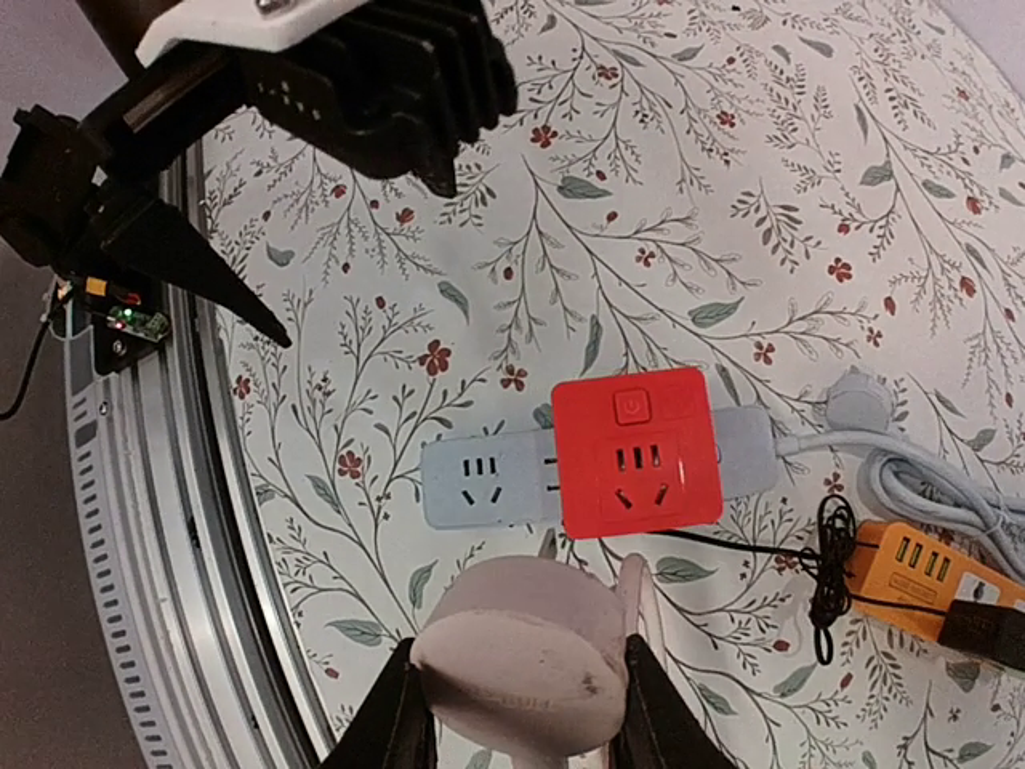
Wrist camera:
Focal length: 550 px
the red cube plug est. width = 5.9 centimeters
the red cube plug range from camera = 19.5 centimeters
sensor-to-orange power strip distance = 21.6 centimeters
